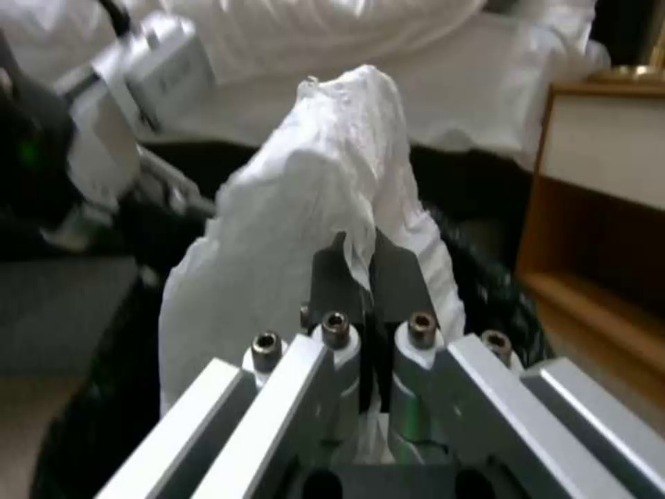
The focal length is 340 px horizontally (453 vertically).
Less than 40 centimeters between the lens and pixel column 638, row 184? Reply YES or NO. NO
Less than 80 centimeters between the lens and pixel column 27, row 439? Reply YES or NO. YES
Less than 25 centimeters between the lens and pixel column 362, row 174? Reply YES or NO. YES
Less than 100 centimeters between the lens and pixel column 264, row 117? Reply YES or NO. YES
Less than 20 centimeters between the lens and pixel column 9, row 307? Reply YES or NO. NO
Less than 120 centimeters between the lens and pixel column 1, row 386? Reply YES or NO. YES
